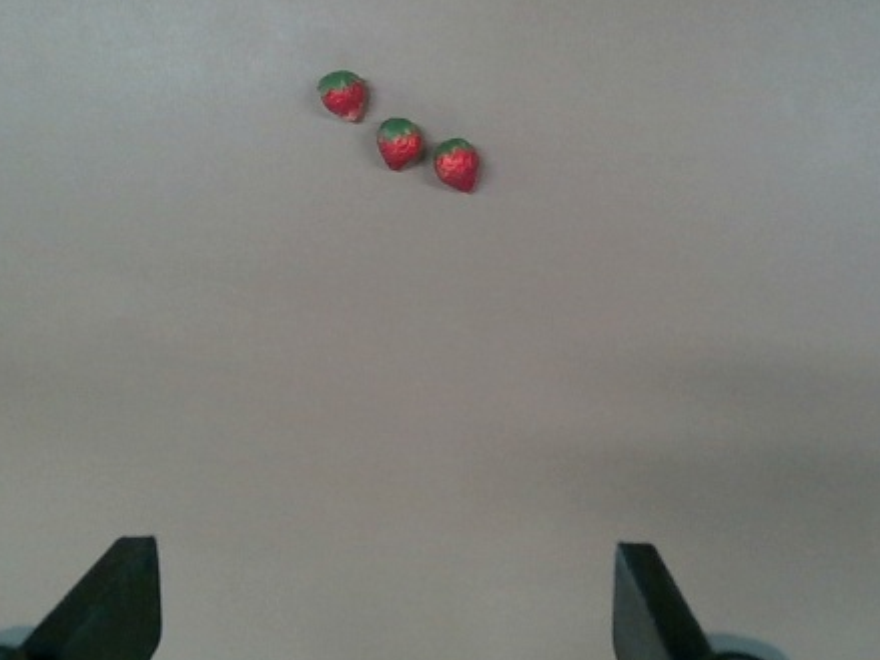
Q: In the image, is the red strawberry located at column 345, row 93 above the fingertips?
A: yes
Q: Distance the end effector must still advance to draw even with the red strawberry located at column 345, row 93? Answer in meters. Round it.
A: 0.40 meters
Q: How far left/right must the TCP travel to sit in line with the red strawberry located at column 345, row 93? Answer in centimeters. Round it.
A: 6 centimeters to the left
